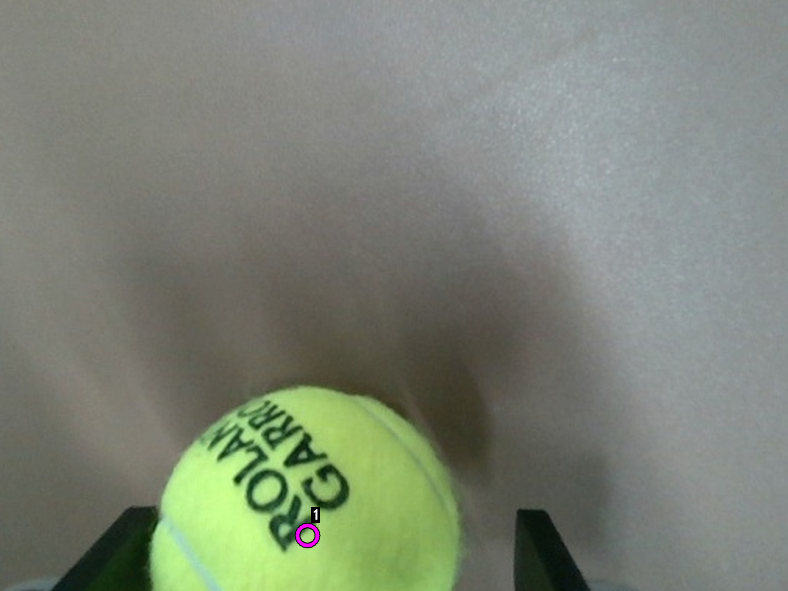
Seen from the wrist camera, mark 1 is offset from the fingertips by 0.4cm left.
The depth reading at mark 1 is 11.5cm.
